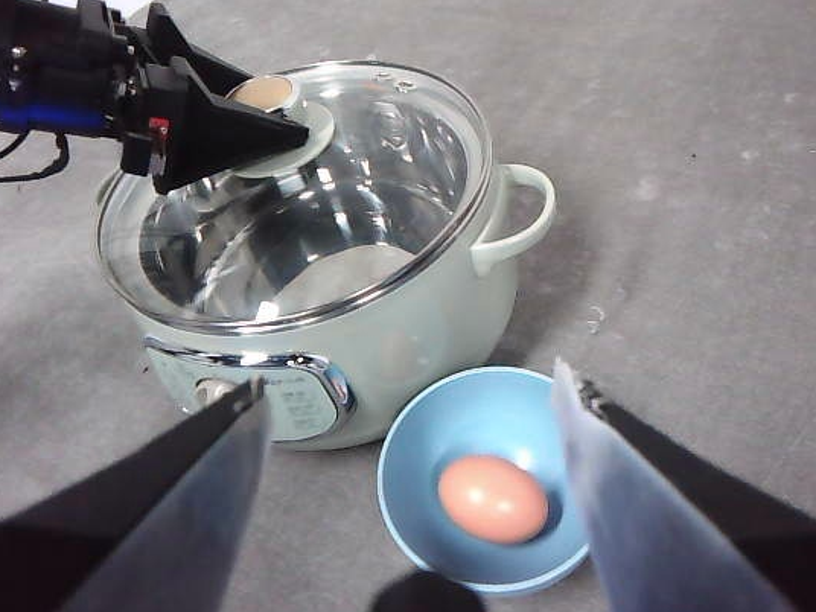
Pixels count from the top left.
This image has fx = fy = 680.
Shifting the egg at pixel (490,498) which way, right or left in the camera view, would widen the horizontal gap between it and the lid?
A) right
B) left
Answer:
A) right
After img = np.fliplr(img), which side of the egg at pixel (490,498) is the lid on, left or right?
A) right
B) left
Answer:
A) right
